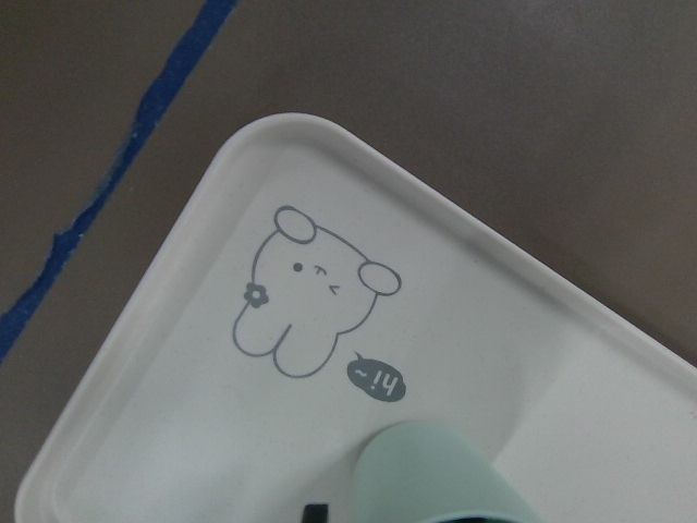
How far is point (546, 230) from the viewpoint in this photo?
0.712 ft

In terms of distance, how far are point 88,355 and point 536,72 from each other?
21.9cm

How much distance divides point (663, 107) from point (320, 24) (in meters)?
0.147

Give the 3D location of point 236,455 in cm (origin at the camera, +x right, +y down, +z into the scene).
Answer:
(-4.9, 8.6, 22.1)

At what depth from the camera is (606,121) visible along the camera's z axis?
0.211 m

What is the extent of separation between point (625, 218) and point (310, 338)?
0.480 feet

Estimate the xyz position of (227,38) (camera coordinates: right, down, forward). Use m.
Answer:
(-0.047, -0.085, 0.193)

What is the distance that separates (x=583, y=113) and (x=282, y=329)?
6.10 inches

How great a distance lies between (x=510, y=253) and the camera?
20.9cm

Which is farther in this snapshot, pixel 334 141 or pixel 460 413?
pixel 460 413

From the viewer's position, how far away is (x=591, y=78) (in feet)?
0.679

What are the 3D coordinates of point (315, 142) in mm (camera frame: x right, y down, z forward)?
(-13, -46, 197)

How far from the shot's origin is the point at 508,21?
200 millimetres

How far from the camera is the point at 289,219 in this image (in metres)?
0.204

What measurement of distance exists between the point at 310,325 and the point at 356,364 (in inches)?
1.05

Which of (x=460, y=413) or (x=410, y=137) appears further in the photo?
(x=460, y=413)

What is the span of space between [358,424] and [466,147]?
5.05 inches

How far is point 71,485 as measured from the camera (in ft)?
0.704

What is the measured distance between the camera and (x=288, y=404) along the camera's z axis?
219mm

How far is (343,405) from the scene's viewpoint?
221 mm

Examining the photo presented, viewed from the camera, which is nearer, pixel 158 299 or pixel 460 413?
pixel 158 299
